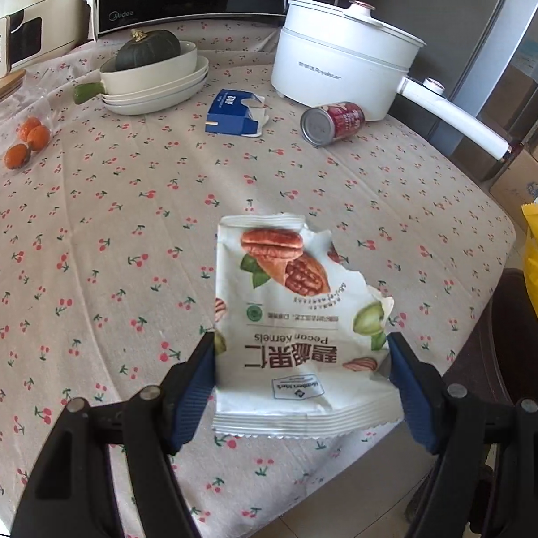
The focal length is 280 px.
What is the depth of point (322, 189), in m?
0.28
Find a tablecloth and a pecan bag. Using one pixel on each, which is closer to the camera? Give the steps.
Tablecloth: at (113, 236), depth ≈ 19.7 cm
Pecan bag: at (296, 317), depth ≈ 10.9 cm
Compare the depths: 10.9 < 19.7
Answer: pecan bag
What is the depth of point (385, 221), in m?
0.27
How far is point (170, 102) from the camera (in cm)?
29.4
